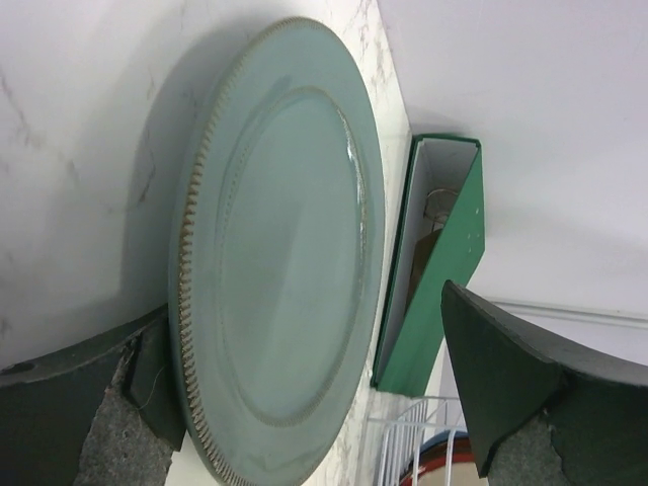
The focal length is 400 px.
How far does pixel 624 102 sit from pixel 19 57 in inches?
17.20

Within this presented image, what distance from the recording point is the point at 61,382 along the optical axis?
0.067 metres

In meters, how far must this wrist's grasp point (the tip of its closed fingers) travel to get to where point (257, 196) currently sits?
0.051

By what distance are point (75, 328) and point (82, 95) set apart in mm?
62

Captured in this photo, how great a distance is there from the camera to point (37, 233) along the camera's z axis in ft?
0.312

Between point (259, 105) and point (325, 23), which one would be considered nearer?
point (259, 105)

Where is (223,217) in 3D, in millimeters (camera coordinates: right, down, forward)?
(-38, -10, 140)

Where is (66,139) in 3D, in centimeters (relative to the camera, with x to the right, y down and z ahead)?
(-6.7, -2.7, 10.0)

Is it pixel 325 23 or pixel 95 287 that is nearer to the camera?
pixel 95 287

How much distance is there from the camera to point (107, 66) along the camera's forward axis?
4.28 inches

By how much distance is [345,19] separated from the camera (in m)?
0.258

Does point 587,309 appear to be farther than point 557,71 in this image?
Yes

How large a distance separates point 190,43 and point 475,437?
0.515 ft

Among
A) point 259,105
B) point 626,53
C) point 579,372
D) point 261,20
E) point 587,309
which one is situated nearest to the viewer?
point 579,372

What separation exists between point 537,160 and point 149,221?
1.496 ft

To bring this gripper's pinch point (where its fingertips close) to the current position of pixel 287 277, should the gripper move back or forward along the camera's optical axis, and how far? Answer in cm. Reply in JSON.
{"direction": "forward", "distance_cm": 4.8}

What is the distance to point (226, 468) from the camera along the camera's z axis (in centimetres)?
13.7

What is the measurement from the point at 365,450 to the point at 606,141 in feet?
1.296

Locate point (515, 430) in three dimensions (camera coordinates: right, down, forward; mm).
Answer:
(42, 42, 89)

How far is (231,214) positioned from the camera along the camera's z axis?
0.150 m

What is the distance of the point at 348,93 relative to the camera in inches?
8.80

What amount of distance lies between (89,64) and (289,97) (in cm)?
8.6

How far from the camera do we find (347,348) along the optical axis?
27.0 centimetres

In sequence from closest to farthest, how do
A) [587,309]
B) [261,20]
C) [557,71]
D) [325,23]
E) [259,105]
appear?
[259,105]
[261,20]
[325,23]
[557,71]
[587,309]

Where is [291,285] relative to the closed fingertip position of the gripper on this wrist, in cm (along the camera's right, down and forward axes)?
(-1.8, 0.2, 5.2)

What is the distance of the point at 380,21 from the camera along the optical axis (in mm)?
323

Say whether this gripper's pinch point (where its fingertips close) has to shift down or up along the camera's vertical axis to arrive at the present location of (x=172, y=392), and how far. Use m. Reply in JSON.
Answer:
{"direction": "down", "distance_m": 0.024}
